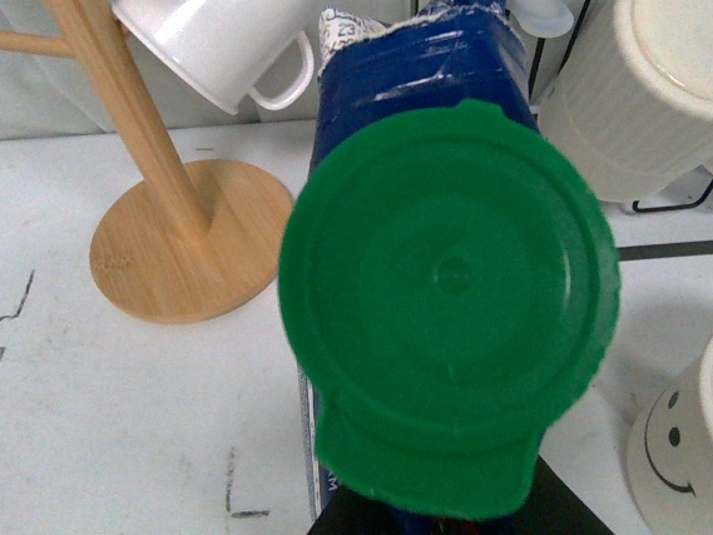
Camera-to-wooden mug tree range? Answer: About 30.2 centimeters
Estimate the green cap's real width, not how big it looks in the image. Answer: About 3.7 centimeters
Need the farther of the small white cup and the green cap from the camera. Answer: The small white cup
